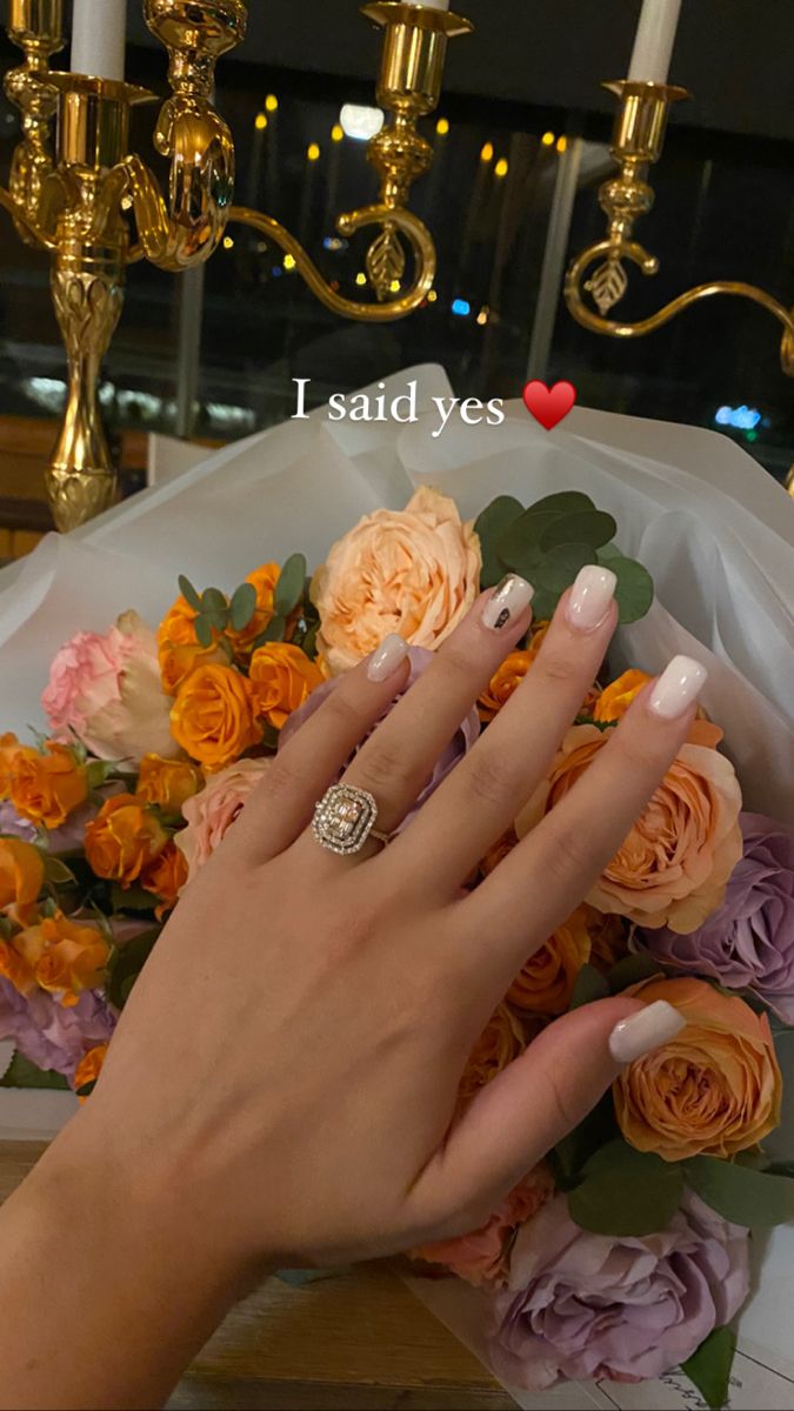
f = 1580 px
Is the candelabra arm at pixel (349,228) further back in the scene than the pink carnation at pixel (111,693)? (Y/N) Y
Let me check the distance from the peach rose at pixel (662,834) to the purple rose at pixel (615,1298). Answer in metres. Estimated: 0.150 m.
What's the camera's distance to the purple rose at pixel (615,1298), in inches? The camera is 19.7 in from the purple rose at pixel (615,1298).
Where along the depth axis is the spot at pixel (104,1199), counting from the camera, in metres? Maybe 0.454 m.
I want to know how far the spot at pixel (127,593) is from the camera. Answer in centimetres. Close to 62.9 cm.
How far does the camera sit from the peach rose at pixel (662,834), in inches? Somewhere near 19.0 in.
